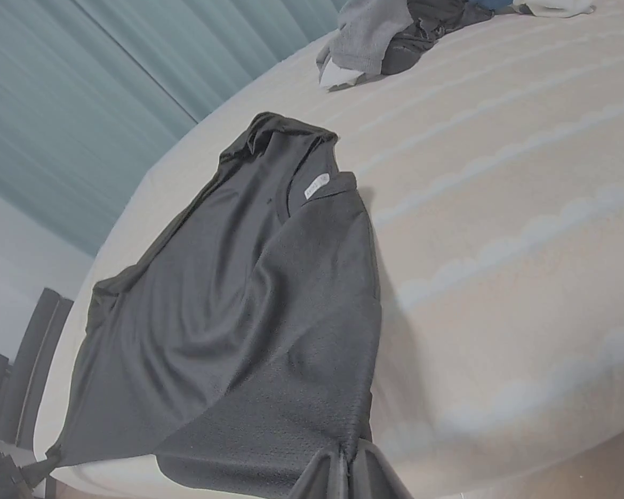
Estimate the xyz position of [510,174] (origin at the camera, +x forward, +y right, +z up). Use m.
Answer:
(0.163, 0.134, 0.057)

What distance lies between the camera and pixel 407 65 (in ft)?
1.18

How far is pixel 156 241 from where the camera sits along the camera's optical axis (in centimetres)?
48.0

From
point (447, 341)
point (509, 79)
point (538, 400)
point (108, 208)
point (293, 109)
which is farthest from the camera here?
point (108, 208)

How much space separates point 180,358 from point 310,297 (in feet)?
0.46

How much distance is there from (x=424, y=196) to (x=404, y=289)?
0.08 m

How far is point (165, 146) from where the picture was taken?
65.58 inches

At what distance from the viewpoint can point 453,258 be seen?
0.497 ft

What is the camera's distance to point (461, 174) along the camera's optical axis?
0.617ft

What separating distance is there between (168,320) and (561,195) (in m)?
0.37

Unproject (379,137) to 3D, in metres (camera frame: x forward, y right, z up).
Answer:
(0.280, 0.068, 0.119)

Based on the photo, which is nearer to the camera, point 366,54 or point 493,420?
point 493,420

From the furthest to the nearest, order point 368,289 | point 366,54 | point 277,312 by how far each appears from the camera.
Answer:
1. point 366,54
2. point 277,312
3. point 368,289

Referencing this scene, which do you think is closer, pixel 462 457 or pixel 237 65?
pixel 462 457

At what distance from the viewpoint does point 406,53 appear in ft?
1.16

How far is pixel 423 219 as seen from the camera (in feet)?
0.60

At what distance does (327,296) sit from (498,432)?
12.2cm

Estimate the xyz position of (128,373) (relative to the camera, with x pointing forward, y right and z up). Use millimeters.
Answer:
(265, -214, -131)

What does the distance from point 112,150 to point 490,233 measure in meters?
2.15

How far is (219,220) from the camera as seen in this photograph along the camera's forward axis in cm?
36.9

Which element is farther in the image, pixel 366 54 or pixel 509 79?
pixel 366 54

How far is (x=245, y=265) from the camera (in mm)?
263

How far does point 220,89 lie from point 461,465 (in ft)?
5.97
